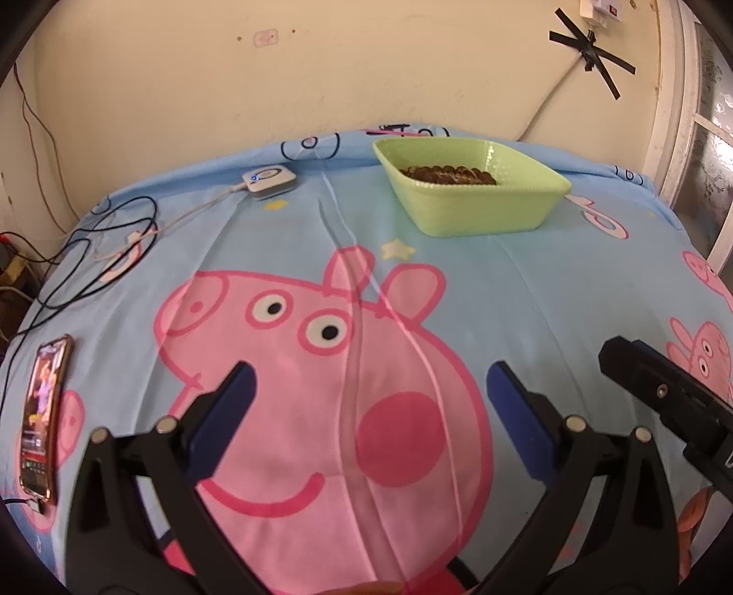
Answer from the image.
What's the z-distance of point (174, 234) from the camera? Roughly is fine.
Around 10 in.
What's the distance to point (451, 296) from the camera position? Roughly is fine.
Around 7 in.
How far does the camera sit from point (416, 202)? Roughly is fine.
Around 8 in.
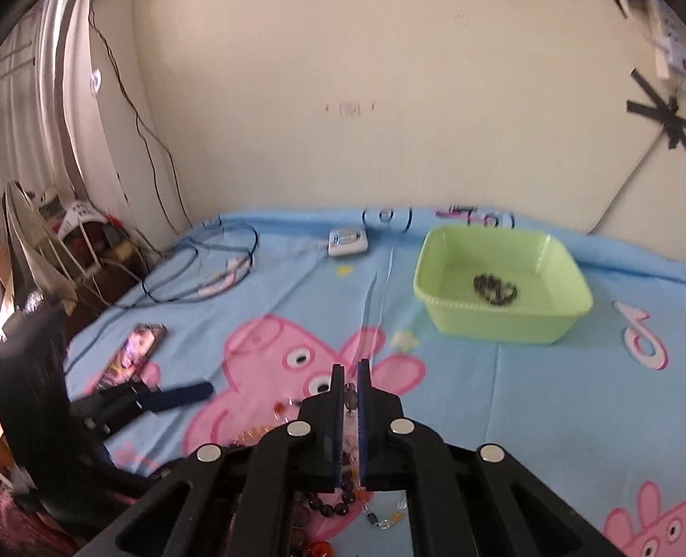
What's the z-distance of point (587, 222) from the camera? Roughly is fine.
Around 12 in.
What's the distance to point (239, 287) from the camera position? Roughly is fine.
Around 16 in.
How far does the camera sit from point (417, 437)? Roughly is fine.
Around 3 in.
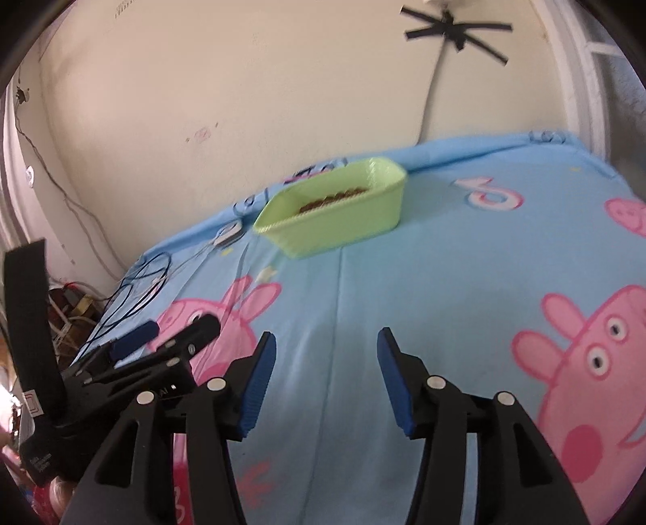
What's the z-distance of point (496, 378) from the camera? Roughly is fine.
Around 4 in.
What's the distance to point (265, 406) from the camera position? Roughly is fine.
Around 6 in.
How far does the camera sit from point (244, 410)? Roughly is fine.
Around 3 in.
